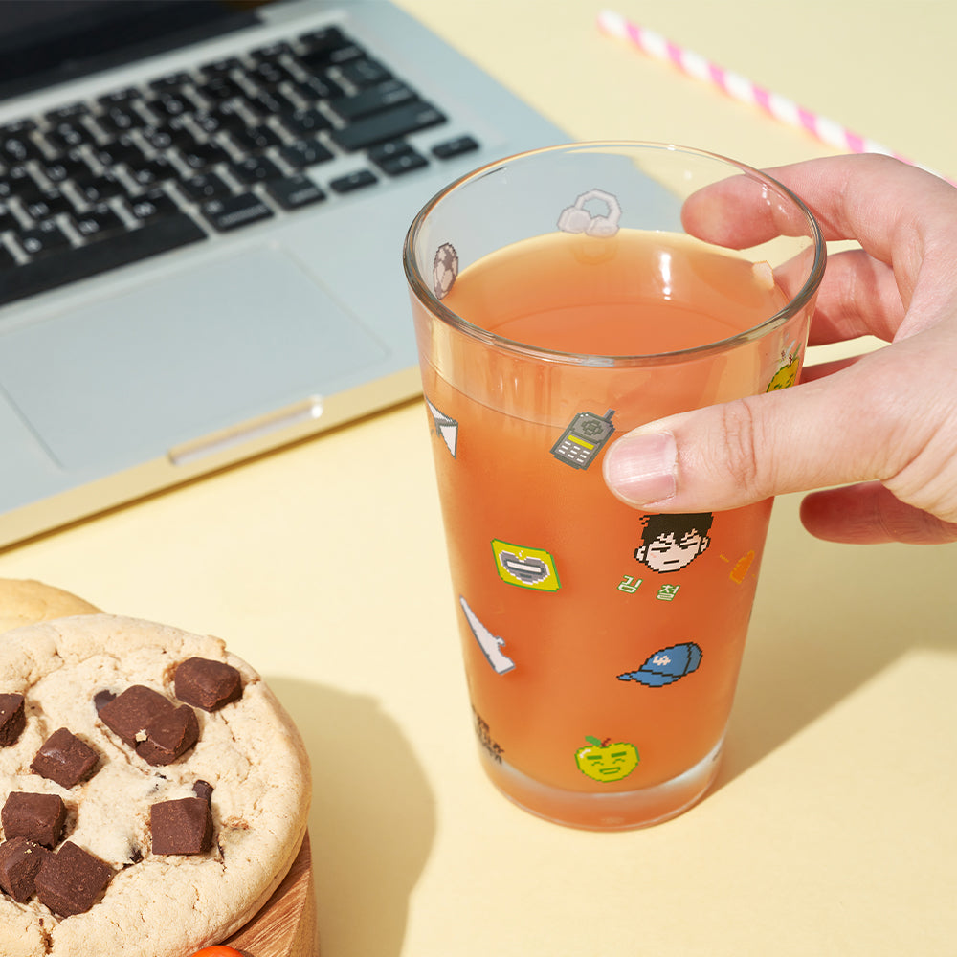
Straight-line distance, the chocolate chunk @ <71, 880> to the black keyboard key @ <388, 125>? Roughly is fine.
0.31 m.
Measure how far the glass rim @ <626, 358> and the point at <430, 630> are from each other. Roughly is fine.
0.15 m.
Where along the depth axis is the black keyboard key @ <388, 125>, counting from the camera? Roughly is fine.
0.56 m.
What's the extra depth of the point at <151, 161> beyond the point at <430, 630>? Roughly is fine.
0.13 m.
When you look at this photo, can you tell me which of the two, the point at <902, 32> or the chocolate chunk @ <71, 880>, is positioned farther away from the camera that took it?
The point at <902, 32>.
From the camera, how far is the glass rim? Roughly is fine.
0.29 m.
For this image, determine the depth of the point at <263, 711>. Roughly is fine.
0.35 m.
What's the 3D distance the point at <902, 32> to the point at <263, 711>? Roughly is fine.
0.45 m.
